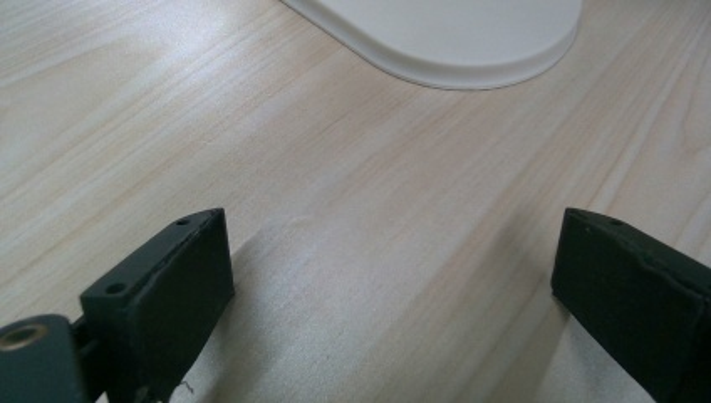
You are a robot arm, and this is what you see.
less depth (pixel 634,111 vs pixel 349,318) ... pixel 349,318
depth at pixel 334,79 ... 140mm
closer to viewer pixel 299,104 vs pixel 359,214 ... pixel 359,214
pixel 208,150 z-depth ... 124mm
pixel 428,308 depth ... 98mm
